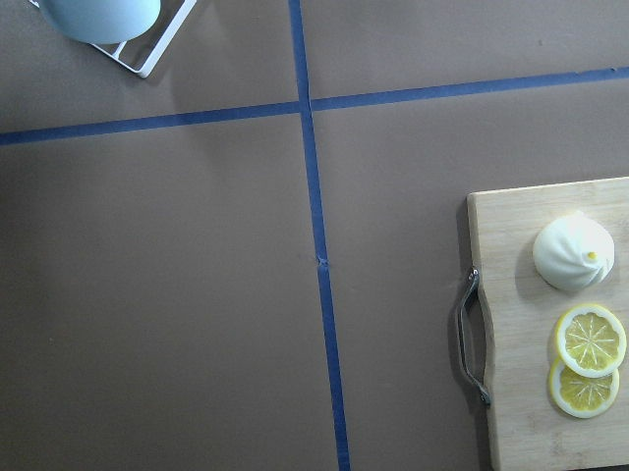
Q: Kindly provide the distance between the spot at pixel x=141, y=380 and the spot at pixel x=93, y=166. Measure in millimetres. Leave out the unit.
A: 187
Q: Estimate how far from the lens the spot at pixel x=558, y=299 is. Measure in millimetres. Leave out the unit.
A: 377
Q: Give the depth of the spot at pixel x=141, y=380 relative to the camera. Measure in millimetres. Leave out the unit.
A: 391
Q: How far off is the spot at pixel x=562, y=70 from whoever took this picture? Measure in millimetres. Leave out the unit.
A: 388
Q: Can you tell if the spot at pixel x=26, y=388 is more than 200 mm away from the camera? Reply YES or NO.
A: YES
Q: What depth does the camera see the spot at pixel x=93, y=166 at? Measure in millimetres. Leave out the unit.
A: 388
